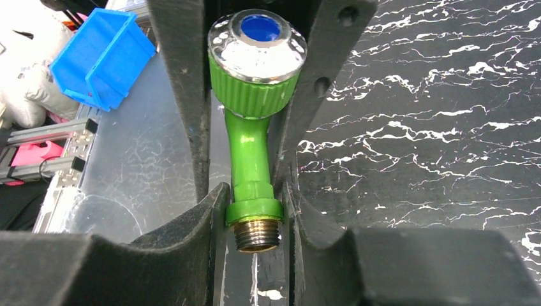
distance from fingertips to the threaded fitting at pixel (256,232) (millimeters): 70
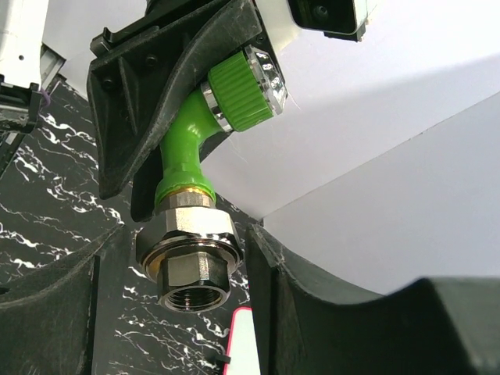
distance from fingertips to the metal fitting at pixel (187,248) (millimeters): 29
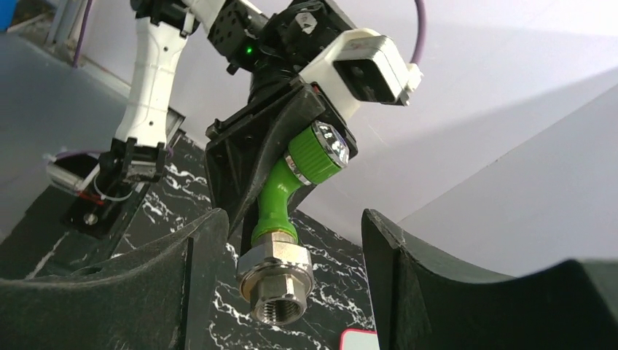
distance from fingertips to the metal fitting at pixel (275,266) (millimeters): 27
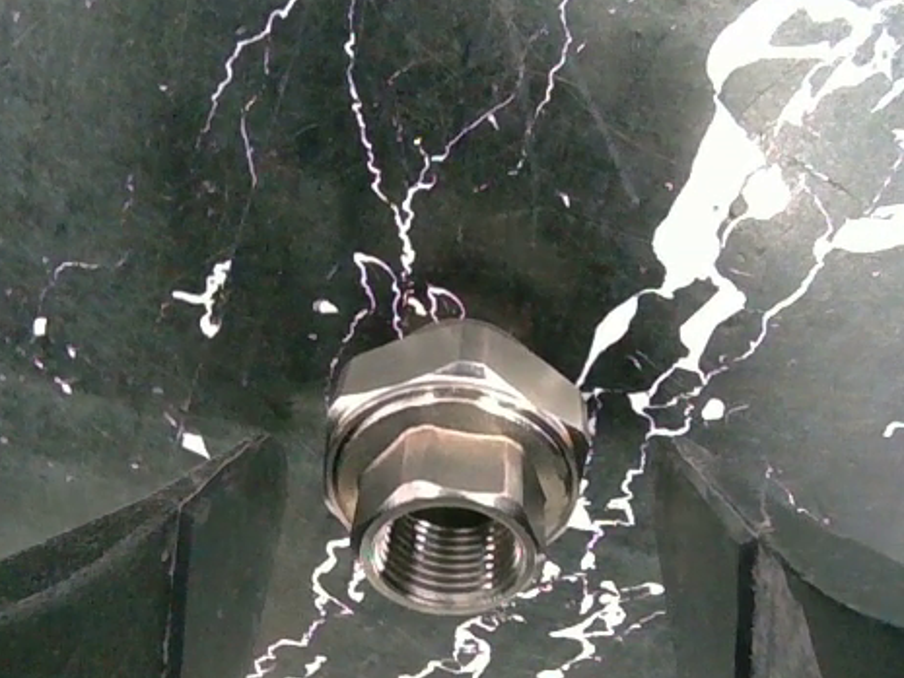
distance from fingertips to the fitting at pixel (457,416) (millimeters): 33
